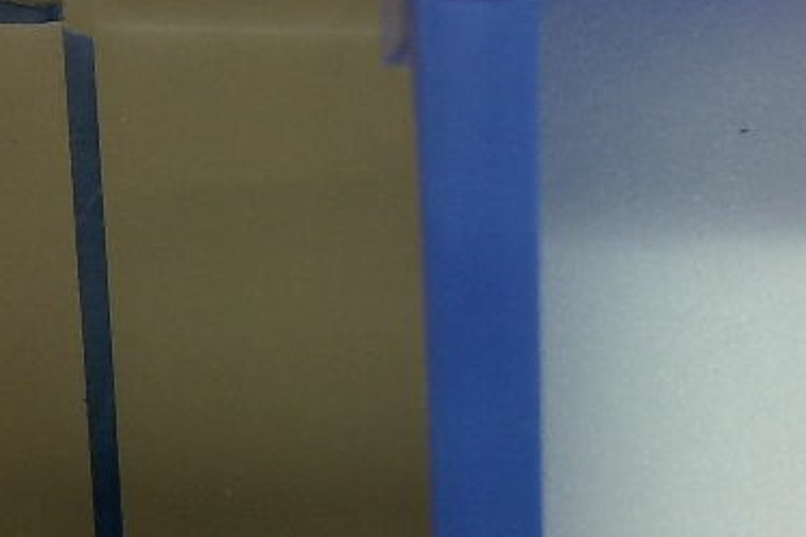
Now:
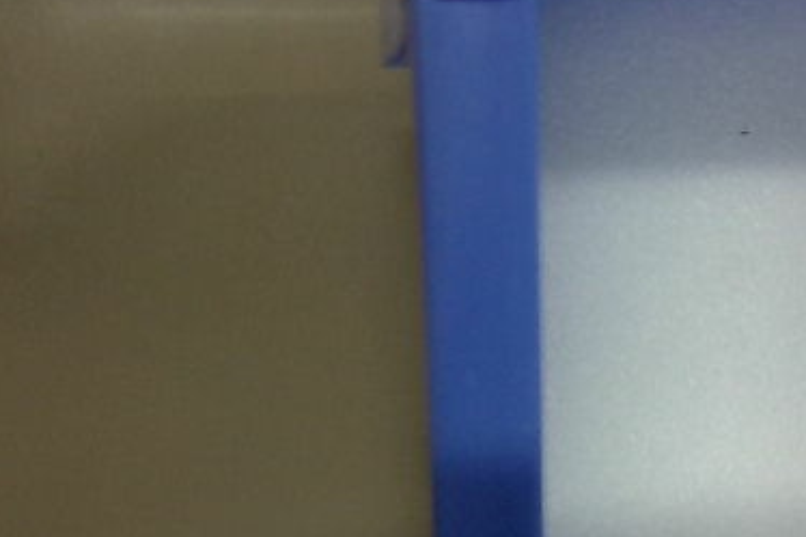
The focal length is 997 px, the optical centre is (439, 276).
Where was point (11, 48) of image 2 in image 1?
out of view
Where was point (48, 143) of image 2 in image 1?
out of view
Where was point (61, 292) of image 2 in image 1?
out of view
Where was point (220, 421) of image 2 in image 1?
out of view
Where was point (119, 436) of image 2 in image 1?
out of view
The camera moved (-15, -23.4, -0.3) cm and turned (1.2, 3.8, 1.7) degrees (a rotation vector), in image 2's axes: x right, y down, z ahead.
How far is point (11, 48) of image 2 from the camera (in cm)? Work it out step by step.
In image 1: out of view, so can't triangulate
Estimated depth ≈ 28.3 cm
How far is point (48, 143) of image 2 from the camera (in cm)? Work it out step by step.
In image 1: out of view, so can't triangulate
Estimated depth ≈ 28.8 cm
